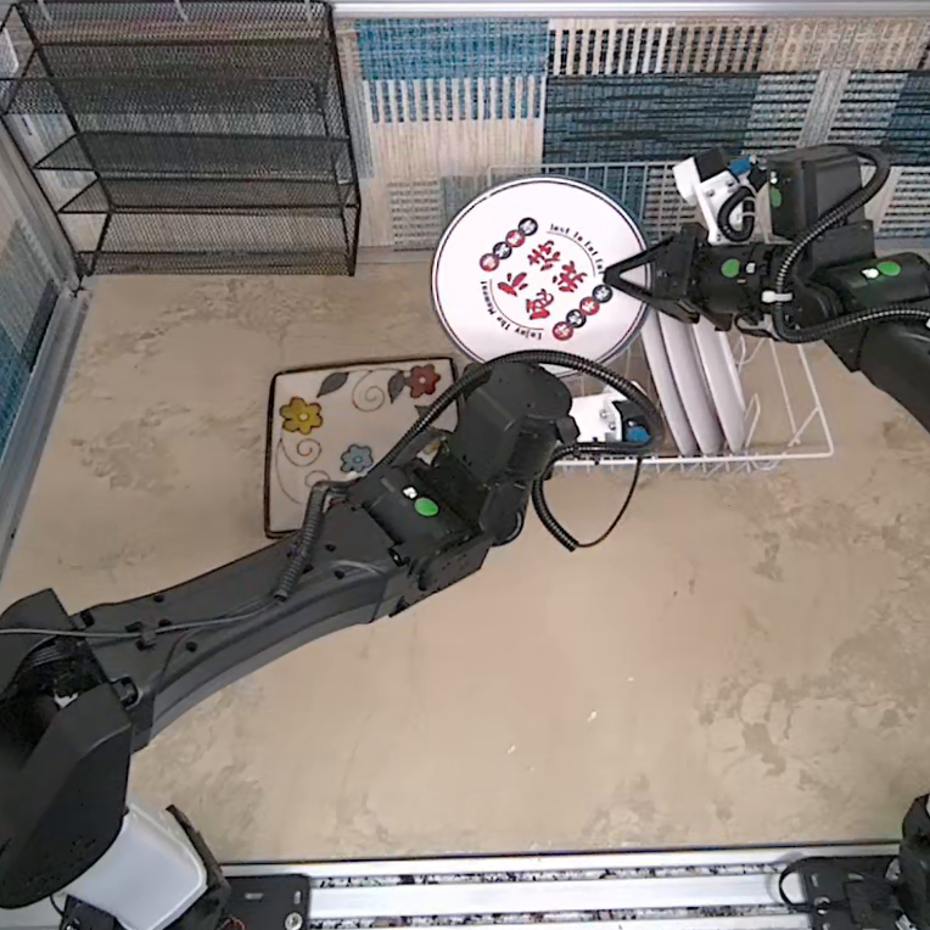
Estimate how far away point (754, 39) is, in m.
1.038
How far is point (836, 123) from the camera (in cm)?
112.9
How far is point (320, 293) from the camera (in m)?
1.201
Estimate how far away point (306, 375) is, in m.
1.062
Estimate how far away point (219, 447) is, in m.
1.049
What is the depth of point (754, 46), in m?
1.046
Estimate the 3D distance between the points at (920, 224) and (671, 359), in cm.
57.2
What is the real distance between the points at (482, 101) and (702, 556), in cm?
57.5
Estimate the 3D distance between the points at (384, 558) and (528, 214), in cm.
40.0
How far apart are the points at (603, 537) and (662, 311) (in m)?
0.202
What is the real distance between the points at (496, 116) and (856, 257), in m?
0.551
